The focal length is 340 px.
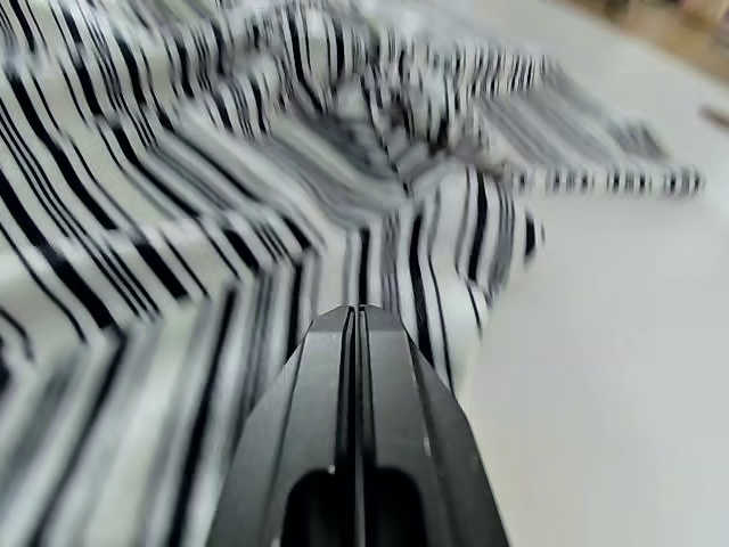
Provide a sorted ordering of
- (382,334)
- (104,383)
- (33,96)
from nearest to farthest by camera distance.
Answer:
(382,334), (104,383), (33,96)

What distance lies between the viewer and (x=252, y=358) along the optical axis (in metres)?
0.11

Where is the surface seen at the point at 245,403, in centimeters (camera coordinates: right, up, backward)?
(-3.5, -3.3, -10.4)

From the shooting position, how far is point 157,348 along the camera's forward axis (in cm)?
11.4

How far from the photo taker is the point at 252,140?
0.18 meters

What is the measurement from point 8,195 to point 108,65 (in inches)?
3.18

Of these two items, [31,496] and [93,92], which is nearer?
[31,496]

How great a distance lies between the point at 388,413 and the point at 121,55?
213 millimetres

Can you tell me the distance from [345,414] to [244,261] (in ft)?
0.30

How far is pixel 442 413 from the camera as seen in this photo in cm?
6.2

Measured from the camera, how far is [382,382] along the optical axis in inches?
2.58

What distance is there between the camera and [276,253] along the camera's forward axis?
0.14 meters

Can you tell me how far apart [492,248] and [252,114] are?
144mm

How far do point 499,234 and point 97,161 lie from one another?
0.18 m

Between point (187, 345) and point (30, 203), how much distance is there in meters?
0.09

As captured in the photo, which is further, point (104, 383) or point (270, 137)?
point (270, 137)

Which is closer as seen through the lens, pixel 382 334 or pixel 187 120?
pixel 382 334

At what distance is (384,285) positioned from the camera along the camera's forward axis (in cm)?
13.2

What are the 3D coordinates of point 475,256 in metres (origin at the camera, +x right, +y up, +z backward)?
(0.047, 0.015, -0.144)

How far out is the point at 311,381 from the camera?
2.66 inches

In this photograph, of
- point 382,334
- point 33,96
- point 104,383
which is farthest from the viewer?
point 33,96

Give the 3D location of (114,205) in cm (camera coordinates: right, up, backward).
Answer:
(-10.1, 3.6, -14.0)

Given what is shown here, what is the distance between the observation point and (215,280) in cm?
13.1
